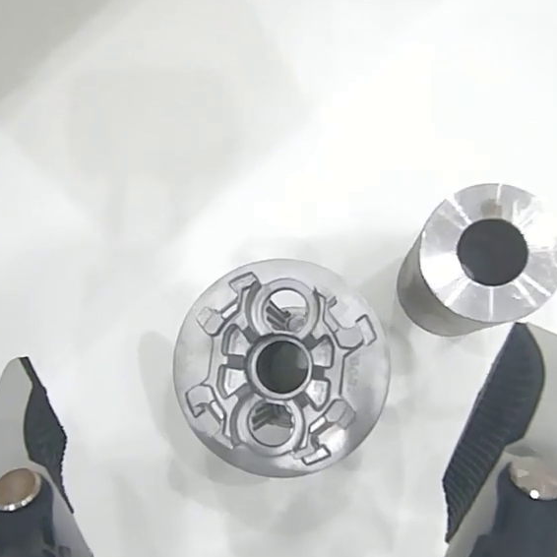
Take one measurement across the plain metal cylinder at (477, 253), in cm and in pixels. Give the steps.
True size: about 3.7 cm
Edges: (461, 190), (495, 323)
Apparent size = sqrt((495 - 461)^2 + (323 - 190)^2) = 137 px
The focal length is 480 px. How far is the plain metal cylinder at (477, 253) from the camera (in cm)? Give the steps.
Distance = focal length * true size / apparent size = 480 * 3.7 / 137 = 13.0 cm
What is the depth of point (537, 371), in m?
0.090
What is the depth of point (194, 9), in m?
0.191
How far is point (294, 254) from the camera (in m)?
0.179
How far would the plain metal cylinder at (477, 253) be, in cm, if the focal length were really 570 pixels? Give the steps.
Distance = focal length * true size / apparent size = 570 * 3.7 / 137 = 15.4 cm
